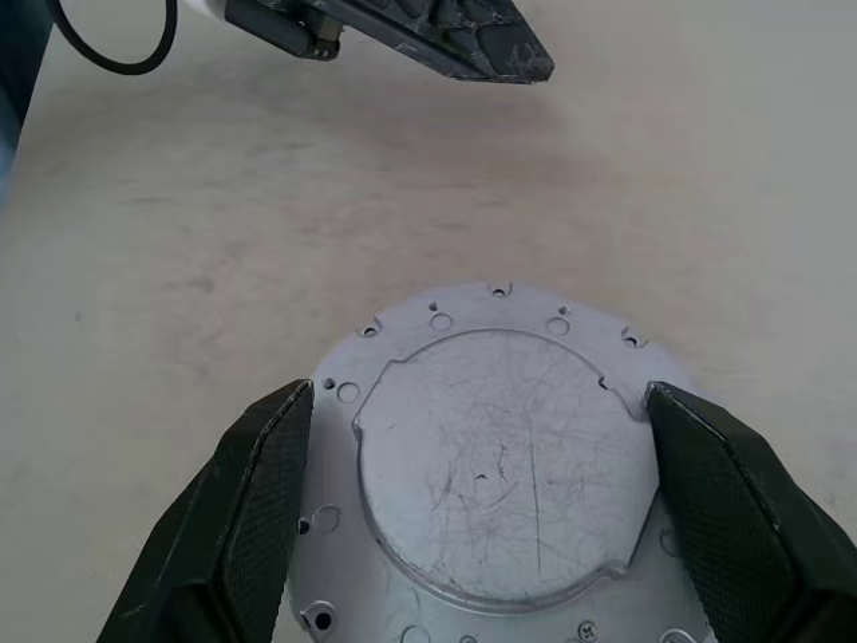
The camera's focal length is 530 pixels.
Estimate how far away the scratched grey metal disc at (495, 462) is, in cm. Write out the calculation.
Real size ≈ 6.3 cm
Opposite edges: (308, 462), (655, 462)
Size in pixels = 655 - 308 = 347 px
Distance from the camera = focal length × real size / size in pixels = 530 × 6.3 / 347 = 9.6 cm
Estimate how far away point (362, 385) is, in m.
0.106
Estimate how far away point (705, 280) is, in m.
0.165
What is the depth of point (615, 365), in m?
0.107
